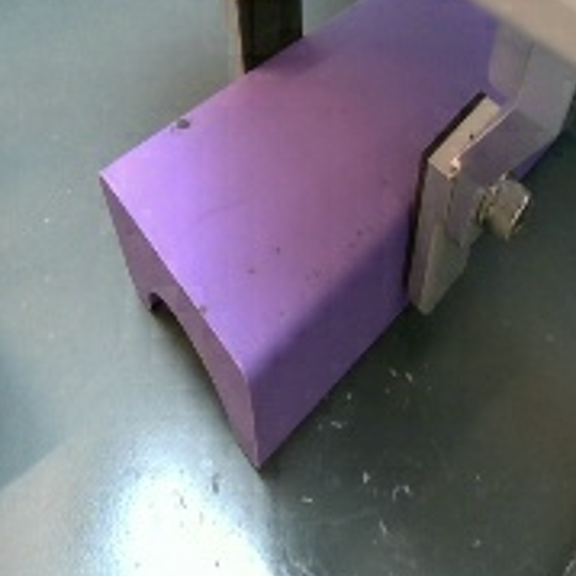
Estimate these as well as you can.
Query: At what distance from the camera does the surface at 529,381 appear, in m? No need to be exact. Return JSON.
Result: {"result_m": 0.13}
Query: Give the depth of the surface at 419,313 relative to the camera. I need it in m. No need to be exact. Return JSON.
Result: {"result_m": 0.14}
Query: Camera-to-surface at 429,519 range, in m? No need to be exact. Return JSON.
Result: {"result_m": 0.12}
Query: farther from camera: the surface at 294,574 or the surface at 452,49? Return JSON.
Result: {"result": "surface at 452,49"}
